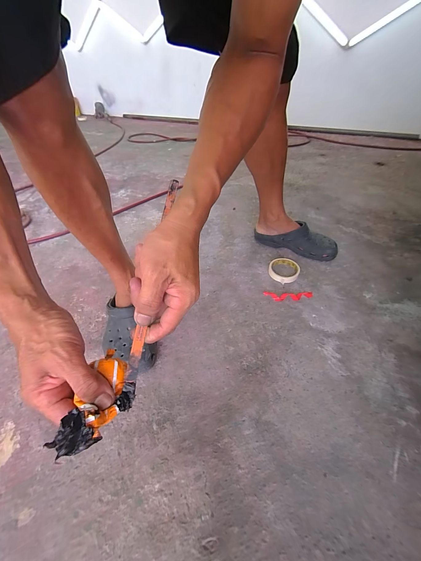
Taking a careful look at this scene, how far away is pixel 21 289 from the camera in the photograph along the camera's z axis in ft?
0.78

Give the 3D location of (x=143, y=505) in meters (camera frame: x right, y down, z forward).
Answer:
(-0.101, 0.342, 0.350)

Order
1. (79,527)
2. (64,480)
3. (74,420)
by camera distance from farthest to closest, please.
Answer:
(64,480) → (79,527) → (74,420)

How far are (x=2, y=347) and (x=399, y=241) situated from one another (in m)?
1.26

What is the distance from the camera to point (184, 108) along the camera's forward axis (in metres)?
2.34

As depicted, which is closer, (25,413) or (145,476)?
(145,476)

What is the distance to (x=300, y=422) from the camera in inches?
16.70

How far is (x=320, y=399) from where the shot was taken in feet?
1.49

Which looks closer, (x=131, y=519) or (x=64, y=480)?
(x=131, y=519)

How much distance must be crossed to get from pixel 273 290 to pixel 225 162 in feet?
1.50

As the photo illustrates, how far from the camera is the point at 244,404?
1.470 ft

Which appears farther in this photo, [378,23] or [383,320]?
[378,23]

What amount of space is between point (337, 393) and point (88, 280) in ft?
2.31

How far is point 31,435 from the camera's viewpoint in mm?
419

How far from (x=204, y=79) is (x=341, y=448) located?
2.77m

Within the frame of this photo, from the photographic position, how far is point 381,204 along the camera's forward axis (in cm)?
107.6

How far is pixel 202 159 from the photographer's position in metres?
0.26

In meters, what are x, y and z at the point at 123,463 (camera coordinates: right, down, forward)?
(-0.145, 0.306, 0.386)

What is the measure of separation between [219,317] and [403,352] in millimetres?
424

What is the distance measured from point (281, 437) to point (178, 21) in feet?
2.67

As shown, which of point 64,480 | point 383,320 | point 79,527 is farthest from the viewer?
point 383,320

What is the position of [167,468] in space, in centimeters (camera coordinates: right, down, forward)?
(-7.0, 30.9, 37.8)

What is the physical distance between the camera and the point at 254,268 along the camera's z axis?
727mm
